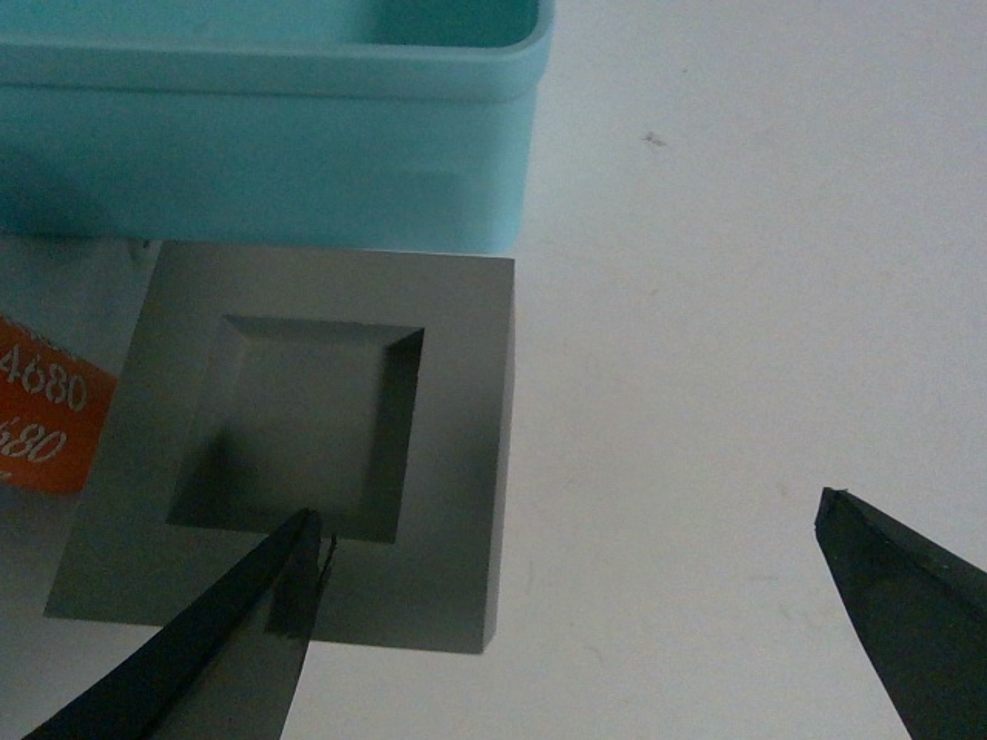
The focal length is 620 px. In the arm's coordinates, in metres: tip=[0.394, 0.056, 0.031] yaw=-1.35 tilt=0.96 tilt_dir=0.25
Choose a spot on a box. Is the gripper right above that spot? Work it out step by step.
Box: at (364, 124)
Going straight down, the gripper lands at: (526, 587)
Gap right in the image ≈ -0.047 m
Gap up in the image ≈ 0.112 m
Image right, in the arm's axes = (cos(yaw), sin(yaw)) = (cos(-1.35), sin(-1.35)) = (0.219, -0.976)
Image up, in the arm's axes = (-sin(yaw), cos(yaw)) = (0.976, 0.219)
Move = gap right × image right + gap up × image up = -0.047 × (0.219, -0.976) + 0.112 × (0.976, 0.219) = (0.099, 0.070) m
New position = tip + move = (0.394, 0.056) + (0.099, 0.070) = (0.493, 0.126) m
Length of the move = √(0.099² + 0.070²) = 0.121 m
Lined up (within 0.02 m)? 0.121 ≥ 0.02, so no
